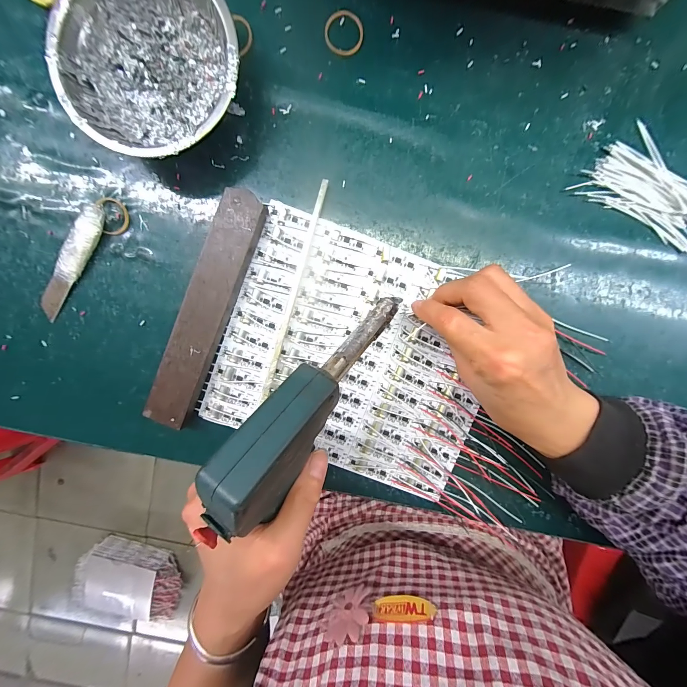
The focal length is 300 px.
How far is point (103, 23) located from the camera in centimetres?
21.2

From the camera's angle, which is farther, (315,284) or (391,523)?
(391,523)

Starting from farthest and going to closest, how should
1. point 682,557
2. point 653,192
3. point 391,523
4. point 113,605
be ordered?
point 113,605
point 391,523
point 653,192
point 682,557

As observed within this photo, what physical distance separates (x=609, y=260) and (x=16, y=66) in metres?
0.51

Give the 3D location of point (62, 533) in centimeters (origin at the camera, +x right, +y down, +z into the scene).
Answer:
(-118.8, 80.5, 125.7)

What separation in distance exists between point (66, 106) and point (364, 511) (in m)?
0.44

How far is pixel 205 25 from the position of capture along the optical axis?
0.21m

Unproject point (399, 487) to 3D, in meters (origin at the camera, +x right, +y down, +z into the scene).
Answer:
(0.051, 0.131, 0.271)

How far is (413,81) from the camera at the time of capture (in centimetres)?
23.5

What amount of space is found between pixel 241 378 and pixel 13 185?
24.0 cm

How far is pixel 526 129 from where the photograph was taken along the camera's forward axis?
0.24 meters

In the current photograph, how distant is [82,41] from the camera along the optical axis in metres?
0.21

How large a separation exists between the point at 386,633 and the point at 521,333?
0.21 metres

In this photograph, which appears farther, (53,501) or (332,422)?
(53,501)

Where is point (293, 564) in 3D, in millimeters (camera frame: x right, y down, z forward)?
(-29, 129, 173)

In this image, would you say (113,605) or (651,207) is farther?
(113,605)

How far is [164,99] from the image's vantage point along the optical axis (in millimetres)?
230

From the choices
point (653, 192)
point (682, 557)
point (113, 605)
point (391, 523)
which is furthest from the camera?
point (113, 605)

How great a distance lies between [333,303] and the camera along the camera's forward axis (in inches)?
9.97

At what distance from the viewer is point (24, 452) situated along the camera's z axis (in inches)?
42.56

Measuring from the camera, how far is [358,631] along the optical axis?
0.19 meters

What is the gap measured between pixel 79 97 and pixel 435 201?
10.59 inches

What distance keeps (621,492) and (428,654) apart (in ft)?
0.52
